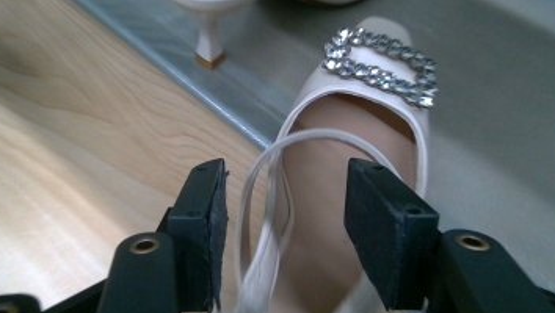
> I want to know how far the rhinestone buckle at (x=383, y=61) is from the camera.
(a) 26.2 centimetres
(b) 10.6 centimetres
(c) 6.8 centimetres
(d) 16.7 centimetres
d
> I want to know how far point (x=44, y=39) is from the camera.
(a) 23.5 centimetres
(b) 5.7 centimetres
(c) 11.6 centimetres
a
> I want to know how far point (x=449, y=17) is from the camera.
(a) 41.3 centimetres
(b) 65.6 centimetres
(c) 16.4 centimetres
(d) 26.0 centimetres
d
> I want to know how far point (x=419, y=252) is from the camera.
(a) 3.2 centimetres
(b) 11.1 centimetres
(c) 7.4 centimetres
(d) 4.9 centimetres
c
